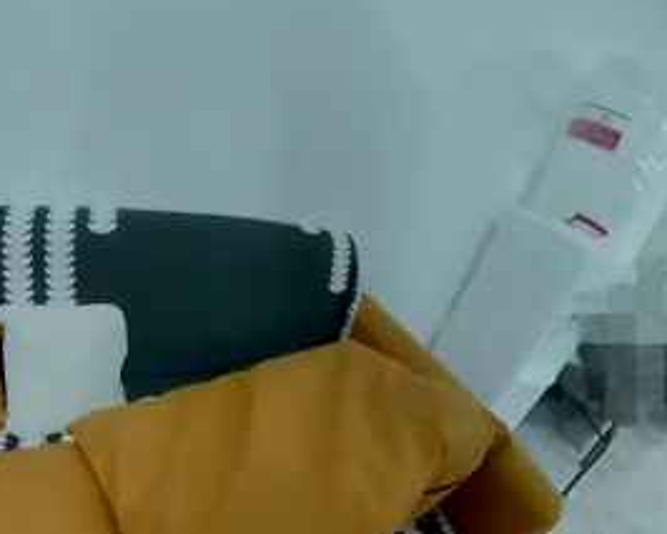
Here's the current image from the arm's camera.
The distance from the camera to the spot at 467,282 is 114 centimeters.
The spot at 603,161 appears at a camera distance of 87 centimeters.
The spot at 334,442 sits 39 centimeters from the camera.
The 3D distance between the spot at 234,475 and the spot at 334,442 comes to 12 centimeters.
Given the spot at 234,475 and the spot at 26,312, the farther one from the lens is the spot at 26,312.
